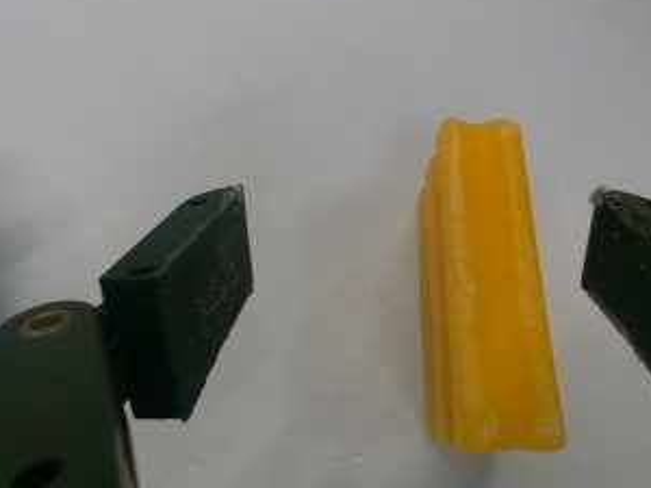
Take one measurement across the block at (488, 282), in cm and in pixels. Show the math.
True size ≈ 10.5 cm
Opposite edges: (482, 123), (496, 452)
Apparent size = √((496 - 482)² + (452 - 123)²) = 329 px
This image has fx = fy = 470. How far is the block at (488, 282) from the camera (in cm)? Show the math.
Depth = focal length × true size / apparent size = 470 × 10.5 / 329 = 15.0 cm
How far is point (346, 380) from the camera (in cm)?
19.6
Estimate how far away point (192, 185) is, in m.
0.225
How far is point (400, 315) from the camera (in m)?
0.208
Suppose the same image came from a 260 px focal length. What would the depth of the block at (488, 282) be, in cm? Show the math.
Depth = focal length × true size / apparent size = 260 × 10.5 / 329 = 8.3 cm
